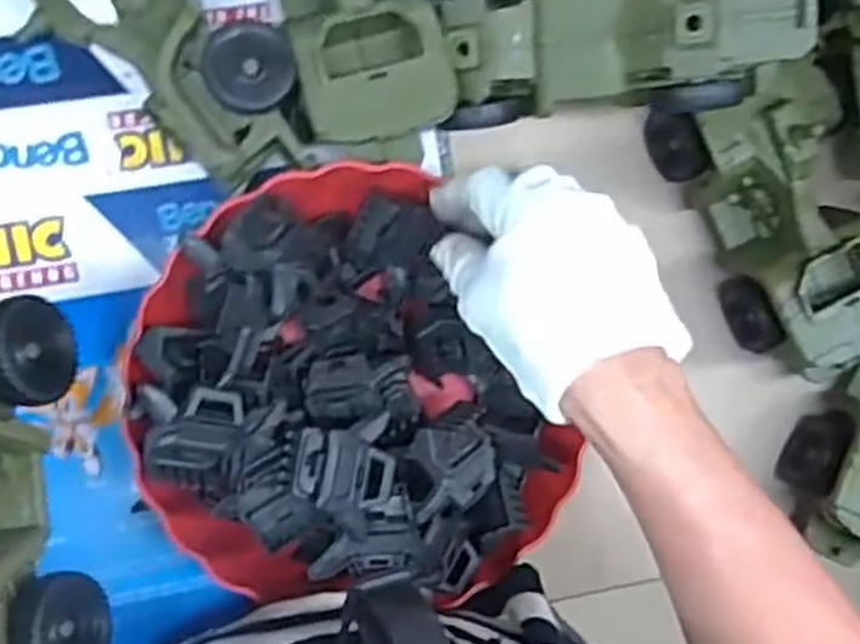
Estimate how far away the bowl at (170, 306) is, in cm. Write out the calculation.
Endpoints: (125, 436), (581, 436)
Real size ~ 24.4 cm
Size in pixels = 581 - 125 = 456 px
Focal length ~ 900 px
Distance from the camera = focal length * real size / size in pixels = 900 * 24.4 / 456 = 48.2 cm
